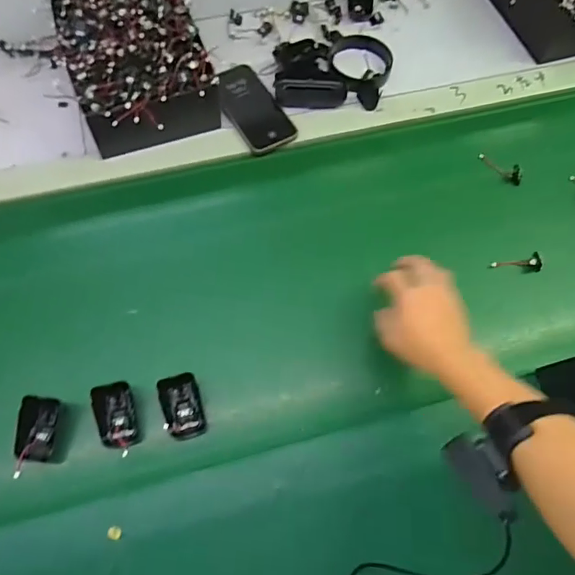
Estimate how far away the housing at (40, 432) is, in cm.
53.0
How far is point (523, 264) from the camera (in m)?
0.636
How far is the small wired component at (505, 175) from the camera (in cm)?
69.9
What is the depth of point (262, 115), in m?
0.718
